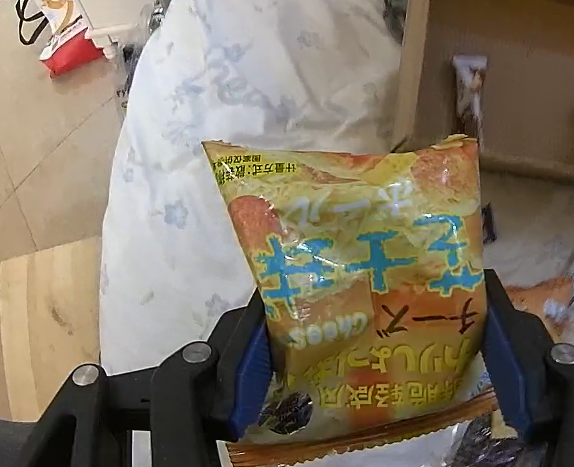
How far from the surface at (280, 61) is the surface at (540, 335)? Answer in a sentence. Taking depth into account, the surface at (540, 335) and the surface at (280, 61) are 31.3 cm apart.
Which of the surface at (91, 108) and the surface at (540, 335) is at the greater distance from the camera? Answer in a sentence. Seen from the camera, of the surface at (91, 108) and the surface at (540, 335) the further one is the surface at (91, 108).
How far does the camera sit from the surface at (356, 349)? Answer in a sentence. In this image, the depth of the surface at (356, 349) is roughly 9.8 cm.
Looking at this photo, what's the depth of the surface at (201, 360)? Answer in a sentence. Relative to the camera, the surface at (201, 360) sits at a depth of 8.4 cm.
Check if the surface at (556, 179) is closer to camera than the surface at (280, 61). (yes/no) yes
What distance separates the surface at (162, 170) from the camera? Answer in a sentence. Relative to the camera, the surface at (162, 170) sits at a depth of 30.3 cm.
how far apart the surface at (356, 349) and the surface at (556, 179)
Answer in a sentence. The direct distance between the surface at (356, 349) and the surface at (556, 179) works out to 23.8 cm.
